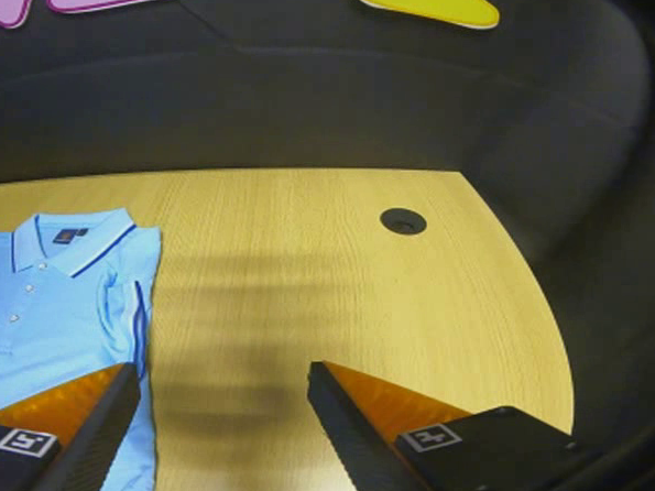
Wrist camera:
I'm wondering how far the point at (237,388) is from the point at (94,106). Measure in centimetres. Return JSON.

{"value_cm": 39.7}

Is the point at (135,105) farther from the camera than the point at (110,351), or is it the other way around? Return JSON.

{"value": "point at (135,105)"}

How far from the camera would you say the point at (386,219) is in centimetres? Return JSON.

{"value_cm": 43.9}

